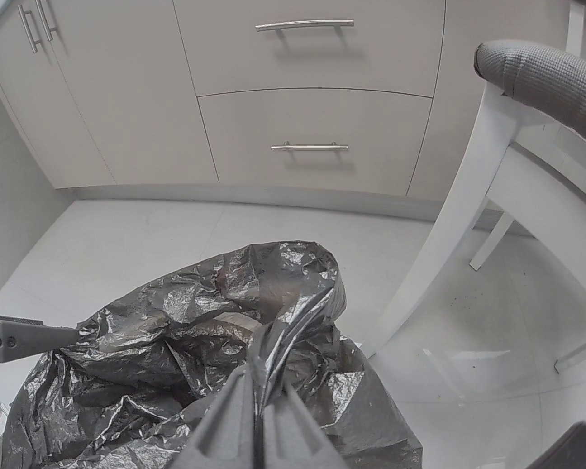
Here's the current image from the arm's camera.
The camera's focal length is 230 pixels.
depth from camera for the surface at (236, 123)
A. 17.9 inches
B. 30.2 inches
A
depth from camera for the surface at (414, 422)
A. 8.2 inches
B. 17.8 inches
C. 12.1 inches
C
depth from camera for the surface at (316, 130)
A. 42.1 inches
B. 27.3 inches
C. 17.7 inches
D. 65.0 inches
C
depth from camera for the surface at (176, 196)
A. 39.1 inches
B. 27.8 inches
B
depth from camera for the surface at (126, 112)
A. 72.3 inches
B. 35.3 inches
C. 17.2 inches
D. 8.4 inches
C
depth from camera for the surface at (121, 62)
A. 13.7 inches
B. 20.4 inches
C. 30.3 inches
A
